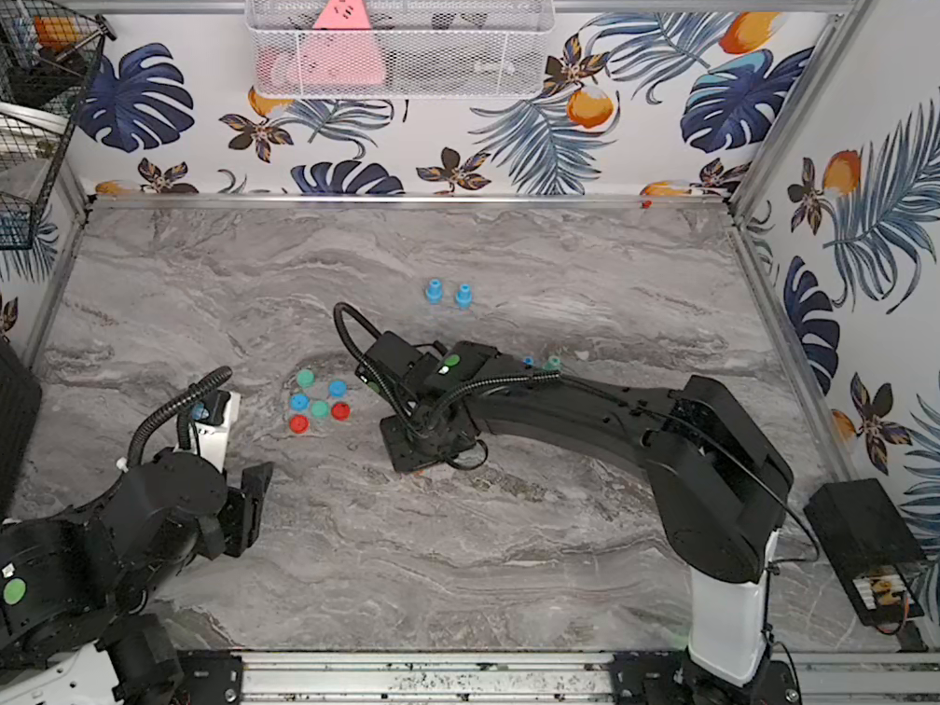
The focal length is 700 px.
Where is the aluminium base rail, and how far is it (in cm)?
(291, 696), 77.3 cm
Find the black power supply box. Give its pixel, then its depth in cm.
(855, 522), 81.9 cm
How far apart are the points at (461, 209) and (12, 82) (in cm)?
74.0
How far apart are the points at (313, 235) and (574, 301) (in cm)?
44.7
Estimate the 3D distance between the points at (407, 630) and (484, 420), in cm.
33.5
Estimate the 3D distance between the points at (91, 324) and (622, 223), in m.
0.898
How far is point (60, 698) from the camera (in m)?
0.608
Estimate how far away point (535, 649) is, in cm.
79.6
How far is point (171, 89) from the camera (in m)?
1.096
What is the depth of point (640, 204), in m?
1.270
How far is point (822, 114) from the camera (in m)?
1.073
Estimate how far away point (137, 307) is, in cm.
110.1
